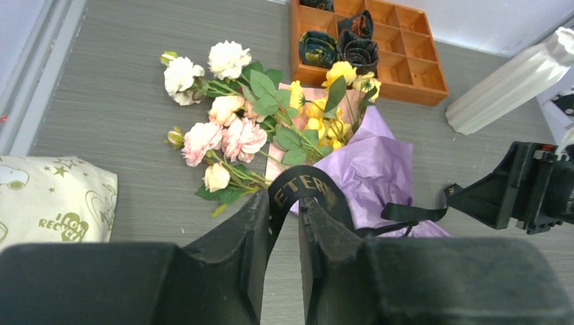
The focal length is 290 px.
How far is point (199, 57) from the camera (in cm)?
55.3
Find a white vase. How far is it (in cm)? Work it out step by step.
Location: (539, 67)
Edges: (503, 65), (526, 101)
Size in pixels = √((526 − 503)² + (101 − 65)²) = 43 px
Actual size ≈ 7.8 cm
Depth = focal length × actual size ÷ size in pixels = 290 × 7.8 ÷ 43 = 52.6 cm
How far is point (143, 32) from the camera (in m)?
0.54
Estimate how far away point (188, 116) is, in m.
0.50
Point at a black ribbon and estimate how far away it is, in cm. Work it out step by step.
Location: (317, 43)
Edges: (298, 45), (336, 52)
Size in pixels = √((336 − 298)² + (52 − 45)²) = 39 px
Actual size ≈ 7.9 cm
Depth = focal length × actual size ÷ size in pixels = 290 × 7.9 ÷ 39 = 58.7 cm
